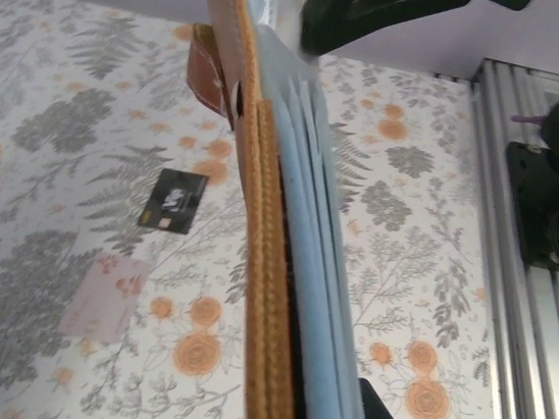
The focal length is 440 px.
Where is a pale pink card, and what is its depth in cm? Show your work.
Position in the image: (105, 298)
Edge pixels: (86, 342), (123, 254)
Size in the image = √((123 − 86)² + (342 − 254)²) = 95 px
Real size ≈ 8.8 cm
Depth = focal length × real size ÷ size in the image = 440 × 8.8 ÷ 95 = 40.8 cm
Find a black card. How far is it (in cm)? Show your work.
Position in the image: (173, 202)
Edge pixels: (151, 192), (196, 210)
Size in the image = √((196 − 151)² + (210 − 192)²) = 48 px
Real size ≈ 5.4 cm
Depth = focal length × real size ÷ size in the image = 440 × 5.4 ÷ 48 = 49.5 cm
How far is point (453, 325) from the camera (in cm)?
43.1
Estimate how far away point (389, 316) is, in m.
0.427
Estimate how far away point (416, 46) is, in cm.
72.4
